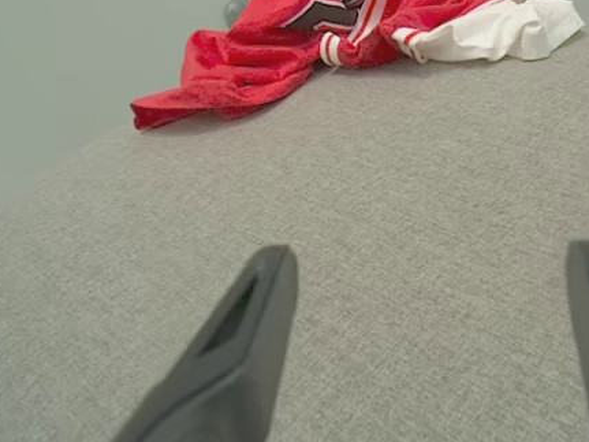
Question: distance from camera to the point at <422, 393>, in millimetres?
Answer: 216 mm from the camera.

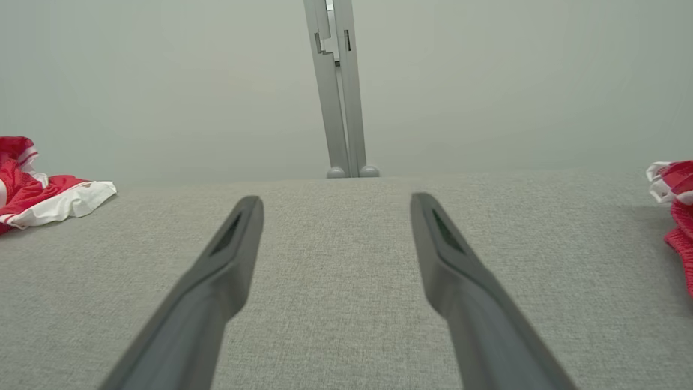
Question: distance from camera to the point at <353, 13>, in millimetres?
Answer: 609 mm from the camera.

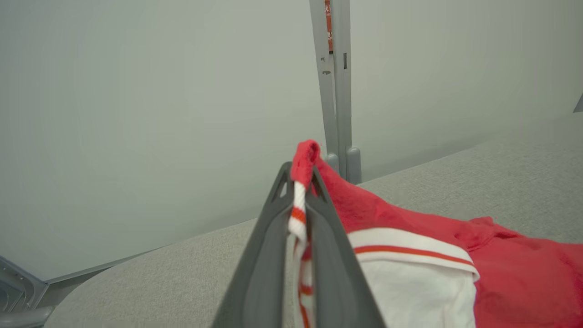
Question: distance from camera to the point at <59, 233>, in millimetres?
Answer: 578 mm from the camera.

